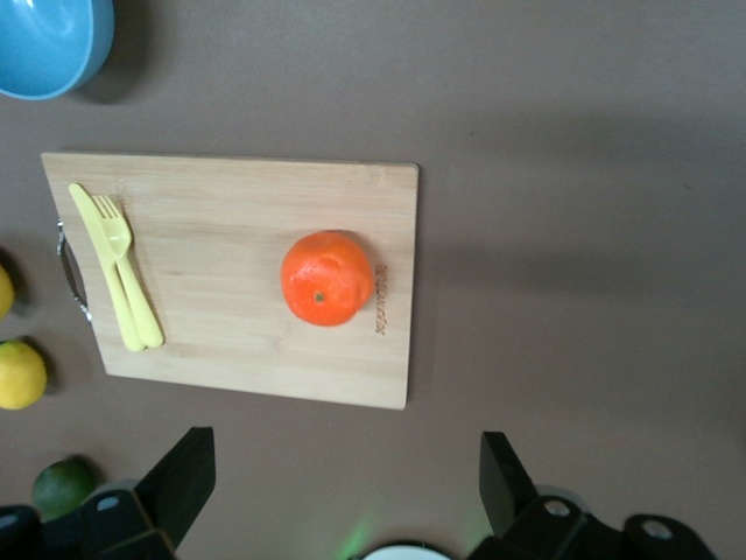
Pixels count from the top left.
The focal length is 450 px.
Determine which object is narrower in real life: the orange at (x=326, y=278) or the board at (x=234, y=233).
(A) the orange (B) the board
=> A
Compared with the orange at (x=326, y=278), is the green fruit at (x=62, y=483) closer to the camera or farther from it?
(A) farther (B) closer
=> A
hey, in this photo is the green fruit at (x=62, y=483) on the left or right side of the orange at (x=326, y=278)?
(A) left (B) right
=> A
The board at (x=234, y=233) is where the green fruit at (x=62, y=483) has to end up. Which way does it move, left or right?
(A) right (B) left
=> A
